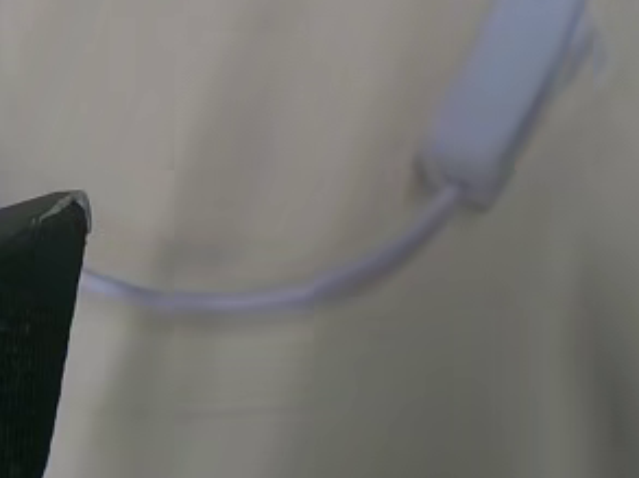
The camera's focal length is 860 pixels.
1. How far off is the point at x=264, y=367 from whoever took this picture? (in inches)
6.4 inches
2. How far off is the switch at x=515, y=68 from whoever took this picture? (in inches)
5.7 inches
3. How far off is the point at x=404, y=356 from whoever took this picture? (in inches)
6.2 inches
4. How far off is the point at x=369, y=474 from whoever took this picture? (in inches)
6.0 inches
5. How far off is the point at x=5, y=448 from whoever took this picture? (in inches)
3.1 inches
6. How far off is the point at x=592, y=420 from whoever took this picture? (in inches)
5.7 inches
